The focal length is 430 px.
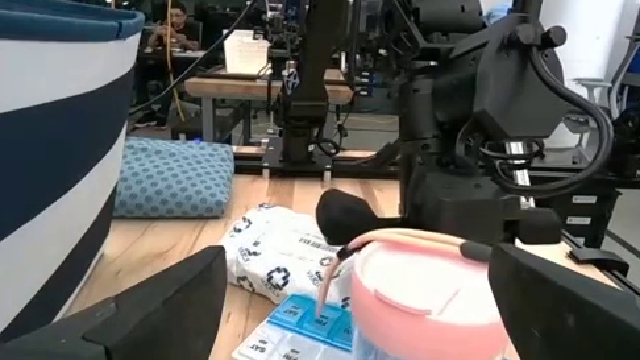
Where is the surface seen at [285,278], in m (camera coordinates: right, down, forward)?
(-0.032, 0.091, 0.391)

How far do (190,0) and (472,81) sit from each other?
160.17 inches

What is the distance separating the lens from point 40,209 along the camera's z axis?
218 mm

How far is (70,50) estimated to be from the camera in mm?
203

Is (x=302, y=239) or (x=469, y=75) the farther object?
(x=302, y=239)

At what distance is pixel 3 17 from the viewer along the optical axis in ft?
0.51

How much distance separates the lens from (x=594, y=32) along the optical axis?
11.795ft

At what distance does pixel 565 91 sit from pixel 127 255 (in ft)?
1.47

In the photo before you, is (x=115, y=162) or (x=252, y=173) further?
(x=252, y=173)

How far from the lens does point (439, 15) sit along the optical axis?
31.8cm

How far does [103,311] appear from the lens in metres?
0.07

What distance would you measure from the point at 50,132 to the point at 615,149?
90.9 cm

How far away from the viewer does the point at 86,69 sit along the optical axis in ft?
0.74

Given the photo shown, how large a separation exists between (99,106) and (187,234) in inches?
11.66

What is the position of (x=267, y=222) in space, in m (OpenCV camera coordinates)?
(-0.057, 0.046, 0.465)

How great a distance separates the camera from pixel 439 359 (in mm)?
203

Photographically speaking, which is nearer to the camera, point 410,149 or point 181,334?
point 181,334

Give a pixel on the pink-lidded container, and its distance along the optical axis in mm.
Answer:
[427,318], 201 mm
